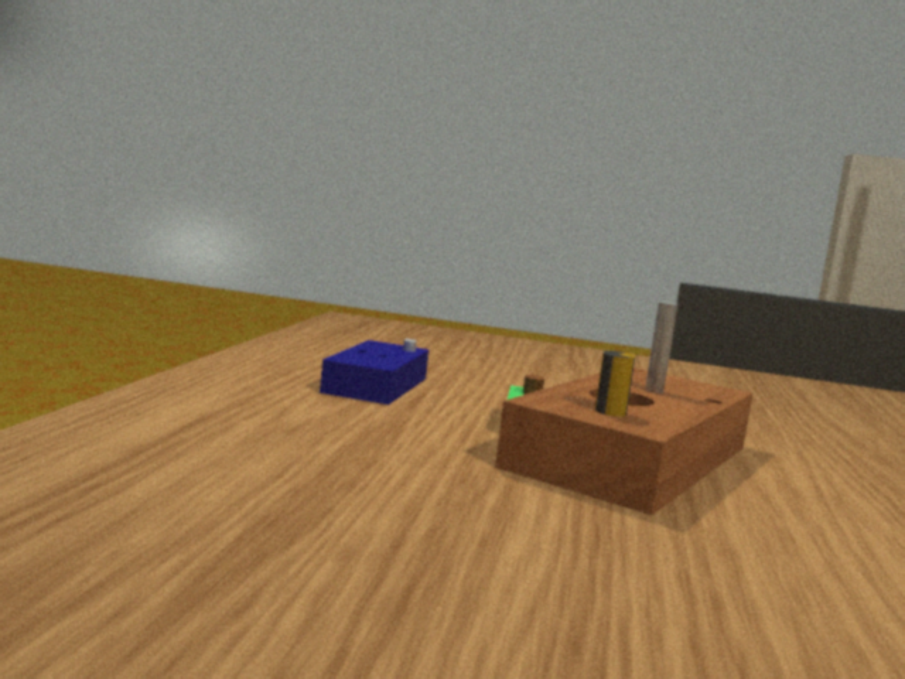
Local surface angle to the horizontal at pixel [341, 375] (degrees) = 90 degrees
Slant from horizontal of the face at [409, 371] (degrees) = 89 degrees
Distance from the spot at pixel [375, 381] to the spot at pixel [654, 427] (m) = 0.246 meters
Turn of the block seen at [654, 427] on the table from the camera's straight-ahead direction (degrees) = 32 degrees
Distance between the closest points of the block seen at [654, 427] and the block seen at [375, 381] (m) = 0.137 meters
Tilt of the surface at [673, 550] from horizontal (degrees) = 0 degrees
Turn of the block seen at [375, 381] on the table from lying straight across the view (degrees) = 76 degrees
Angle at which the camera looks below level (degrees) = 10 degrees
